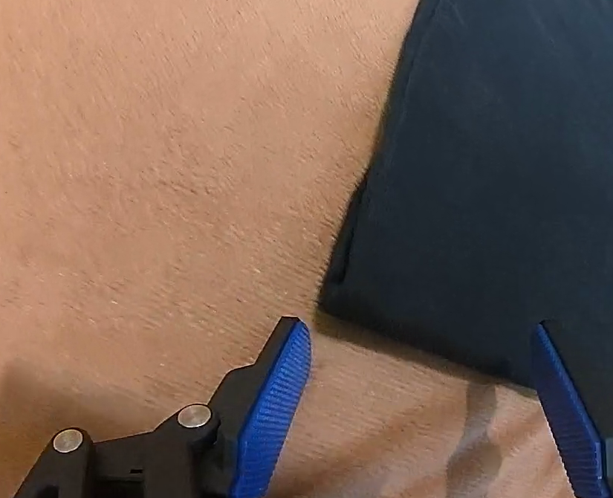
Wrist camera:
Which is closer to the camera if you compare the tan bedspread near 100,108 and the dark cloth near 568,167?
A: the tan bedspread B: the dark cloth
A
Which is closer to the camera if you compare the spot at 461,4 and the spot at 288,497?
A: the spot at 288,497 B: the spot at 461,4
A
Which is closer to the camera if you compare the spot at 59,13 and the spot at 443,69?
A: the spot at 443,69 B: the spot at 59,13
B
Which is closer to the camera if you compare the spot at 452,99 and the spot at 280,197?
A: the spot at 280,197 B: the spot at 452,99
A
For this image, determine the depth of the spot at 91,174.
A: 1.2 inches B: 2.2 inches C: 4.1 inches
C
Between the tan bedspread near 100,108 and the spot at 288,497, how far is it?
A: 4.3 inches B: 7.0 inches
A
How much is the distance from the dark cloth near 568,167 to the spot at 443,69?
A: 1.2 inches B: 1.9 inches C: 4.8 inches D: 3.0 inches
D
